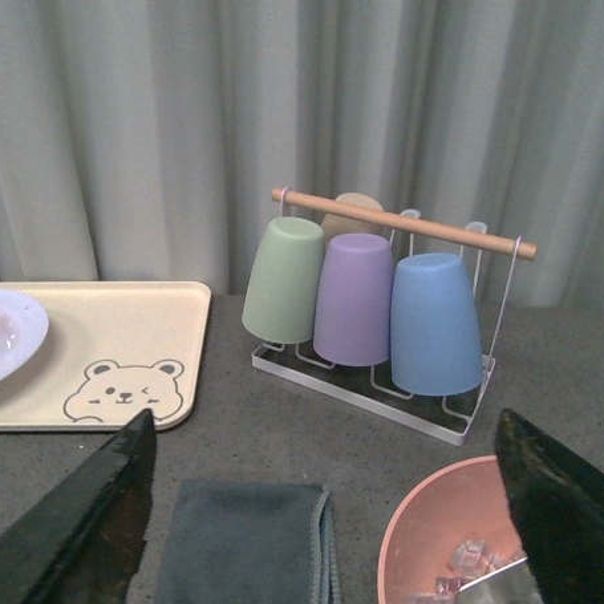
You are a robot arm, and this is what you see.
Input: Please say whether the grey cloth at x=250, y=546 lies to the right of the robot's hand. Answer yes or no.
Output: no
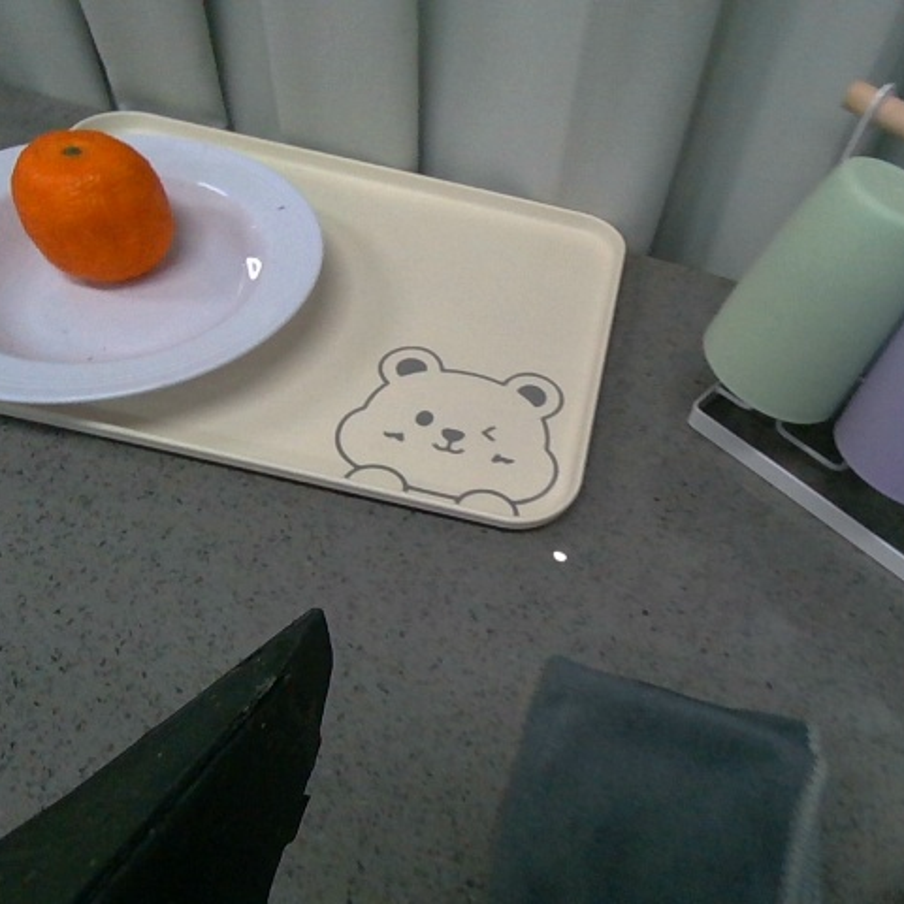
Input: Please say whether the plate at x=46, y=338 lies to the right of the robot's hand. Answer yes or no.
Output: no
